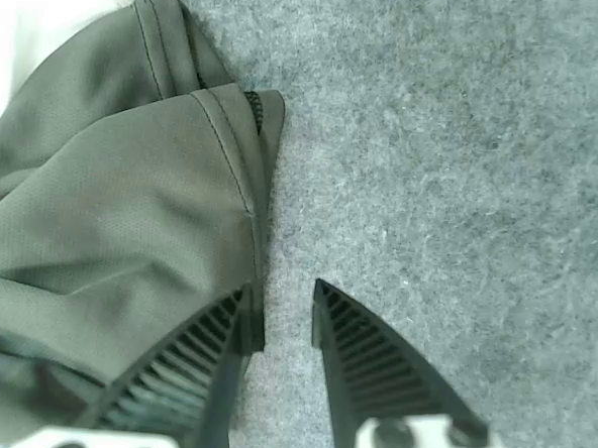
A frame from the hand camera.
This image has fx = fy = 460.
farther of the surface at (x=265, y=161) and the surface at (x=12, y=238):
surface at (x=265, y=161)
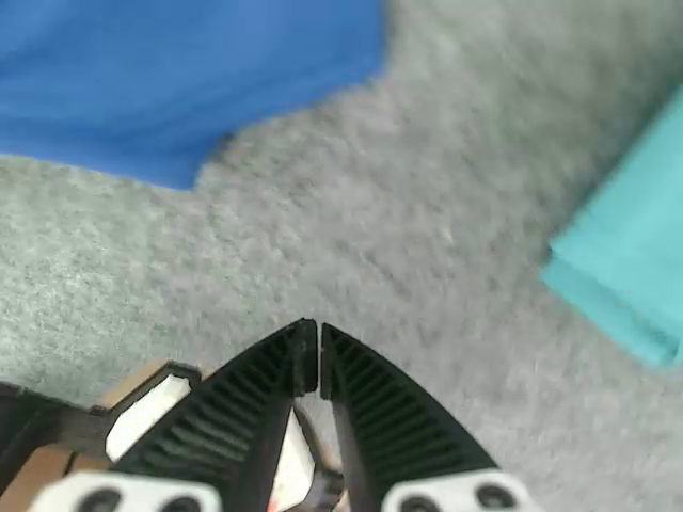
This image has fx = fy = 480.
farther of the surface at (x=567, y=220) and the surface at (x=276, y=409):
surface at (x=567, y=220)
